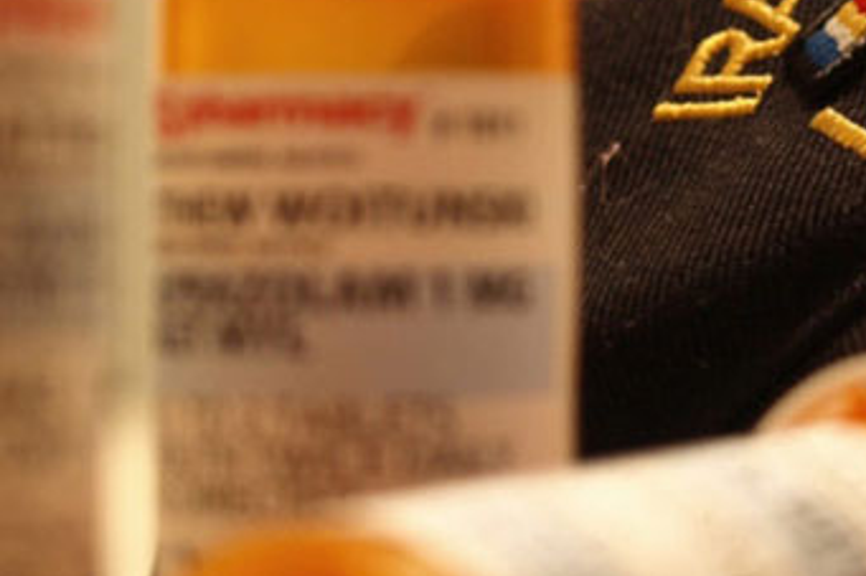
Question: Camera-to-prescription label at (x=359, y=288) range, in cm? Round it. Don't use digits.
Answer: thirty-three centimetres

Question: Tell me how wide the prescription label at (x=359, y=288) is. [cm] Round it. Don't use digits.
Answer: five centimetres

